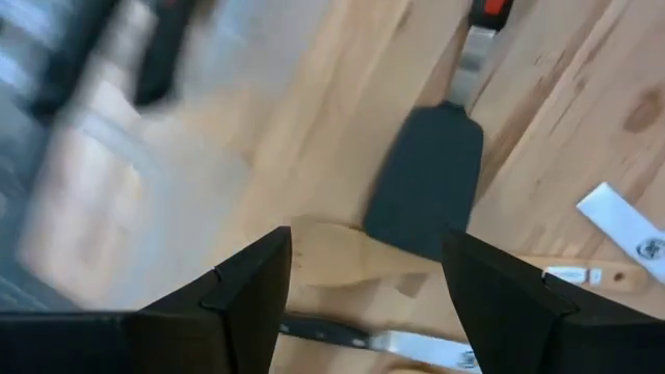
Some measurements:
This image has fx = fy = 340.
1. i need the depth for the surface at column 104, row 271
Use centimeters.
roughly 38.1 centimeters
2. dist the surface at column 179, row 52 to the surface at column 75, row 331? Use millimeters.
roughly 350 millimeters
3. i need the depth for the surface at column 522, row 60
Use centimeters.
roughly 26.7 centimeters
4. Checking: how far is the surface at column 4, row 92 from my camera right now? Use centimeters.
roughly 36.0 centimeters
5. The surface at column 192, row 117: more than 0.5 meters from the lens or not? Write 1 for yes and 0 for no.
0
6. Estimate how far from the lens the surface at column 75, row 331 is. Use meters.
roughly 0.034 meters
